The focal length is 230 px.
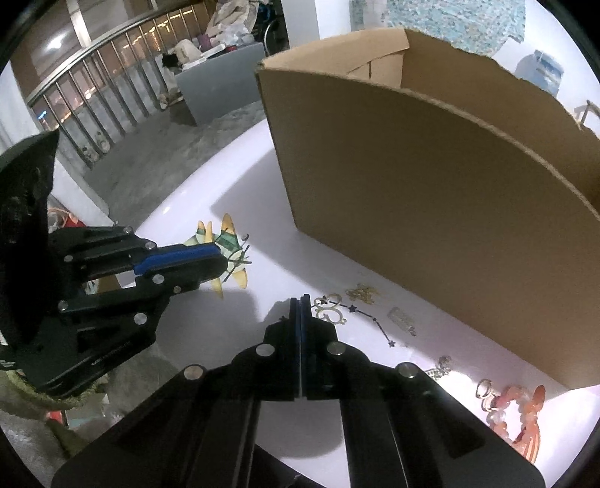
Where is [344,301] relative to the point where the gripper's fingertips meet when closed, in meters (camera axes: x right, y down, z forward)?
(0.027, -0.004, 0.005)

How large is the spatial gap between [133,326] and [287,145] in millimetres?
109

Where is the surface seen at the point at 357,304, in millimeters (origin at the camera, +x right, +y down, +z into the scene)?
(36, 34, 132)

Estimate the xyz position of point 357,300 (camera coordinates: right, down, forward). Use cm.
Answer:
(3.6, 3.2, 13.3)

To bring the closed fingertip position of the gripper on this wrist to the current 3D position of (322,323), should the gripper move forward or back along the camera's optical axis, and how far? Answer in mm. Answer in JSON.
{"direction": "back", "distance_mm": 31}

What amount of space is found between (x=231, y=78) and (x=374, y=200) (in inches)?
56.38

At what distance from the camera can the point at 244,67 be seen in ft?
3.368

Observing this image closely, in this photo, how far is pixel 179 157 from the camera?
1.082 metres

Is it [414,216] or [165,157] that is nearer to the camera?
[414,216]

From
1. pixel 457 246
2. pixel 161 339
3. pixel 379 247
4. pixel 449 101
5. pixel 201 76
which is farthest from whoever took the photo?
pixel 201 76

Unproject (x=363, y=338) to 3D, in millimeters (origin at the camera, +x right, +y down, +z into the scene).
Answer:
(38, 52, 121)

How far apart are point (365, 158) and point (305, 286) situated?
0.298 ft

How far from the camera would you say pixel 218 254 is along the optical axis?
143 millimetres

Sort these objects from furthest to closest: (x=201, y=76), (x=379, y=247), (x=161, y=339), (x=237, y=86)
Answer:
(x=237, y=86) → (x=201, y=76) → (x=161, y=339) → (x=379, y=247)

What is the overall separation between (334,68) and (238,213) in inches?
5.03

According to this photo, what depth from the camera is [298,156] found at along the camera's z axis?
9.6 centimetres

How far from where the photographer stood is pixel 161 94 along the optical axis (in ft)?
5.075

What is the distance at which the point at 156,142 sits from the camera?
1.250 meters

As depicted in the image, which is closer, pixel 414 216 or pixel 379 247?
pixel 414 216

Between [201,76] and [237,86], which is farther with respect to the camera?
[237,86]

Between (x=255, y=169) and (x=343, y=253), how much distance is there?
116 millimetres

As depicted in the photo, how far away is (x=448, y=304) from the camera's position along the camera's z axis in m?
0.108

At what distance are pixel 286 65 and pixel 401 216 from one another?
77mm

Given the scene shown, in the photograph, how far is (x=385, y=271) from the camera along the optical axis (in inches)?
5.09

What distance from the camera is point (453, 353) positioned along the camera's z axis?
105mm

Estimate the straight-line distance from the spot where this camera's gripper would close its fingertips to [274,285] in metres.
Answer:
0.026

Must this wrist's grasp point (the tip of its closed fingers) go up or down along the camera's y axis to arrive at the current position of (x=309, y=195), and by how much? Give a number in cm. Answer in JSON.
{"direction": "up", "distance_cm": 6.3}
